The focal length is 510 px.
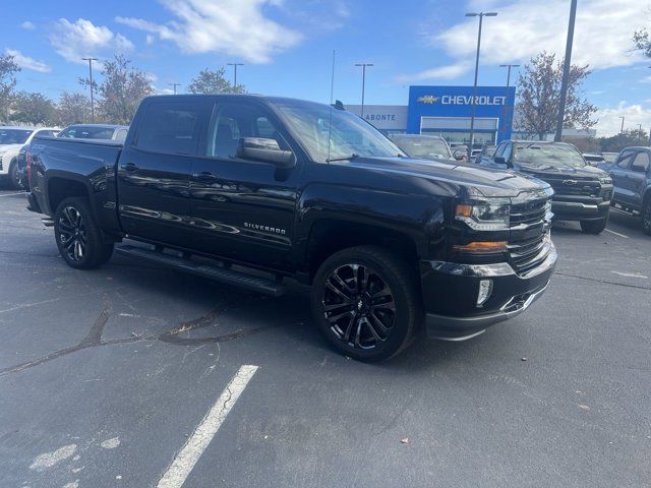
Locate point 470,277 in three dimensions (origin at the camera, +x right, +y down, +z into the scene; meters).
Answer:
(0.95, 0.22, 3.33)

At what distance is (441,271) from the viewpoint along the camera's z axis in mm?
3379

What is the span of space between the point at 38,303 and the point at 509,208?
14.6 feet

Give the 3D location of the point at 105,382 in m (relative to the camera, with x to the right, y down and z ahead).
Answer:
(-1.51, 0.95, 3.46)

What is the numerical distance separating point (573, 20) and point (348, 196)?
45.3 feet

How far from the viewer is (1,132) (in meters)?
15.0

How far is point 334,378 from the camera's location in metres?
3.62

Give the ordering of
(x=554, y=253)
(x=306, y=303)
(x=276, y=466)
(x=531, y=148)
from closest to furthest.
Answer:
1. (x=276, y=466)
2. (x=554, y=253)
3. (x=306, y=303)
4. (x=531, y=148)

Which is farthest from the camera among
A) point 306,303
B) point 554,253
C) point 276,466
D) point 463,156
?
point 463,156

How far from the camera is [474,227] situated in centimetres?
331

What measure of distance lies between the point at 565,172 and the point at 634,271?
3388mm

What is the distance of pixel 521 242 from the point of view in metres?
3.65

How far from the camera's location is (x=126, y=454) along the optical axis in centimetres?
271

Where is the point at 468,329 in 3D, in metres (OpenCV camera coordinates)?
(0.98, 0.59, 3.49)

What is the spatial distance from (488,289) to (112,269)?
15.5 ft

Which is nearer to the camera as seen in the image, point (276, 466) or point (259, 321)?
point (276, 466)

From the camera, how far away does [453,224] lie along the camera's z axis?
332cm

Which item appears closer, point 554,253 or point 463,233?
point 463,233

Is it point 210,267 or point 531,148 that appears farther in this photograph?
point 531,148

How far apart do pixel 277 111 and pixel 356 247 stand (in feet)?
4.66

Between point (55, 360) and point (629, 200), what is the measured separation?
37.5 ft

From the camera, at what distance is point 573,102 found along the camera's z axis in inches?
1230

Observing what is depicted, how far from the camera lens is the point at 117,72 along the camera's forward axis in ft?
137
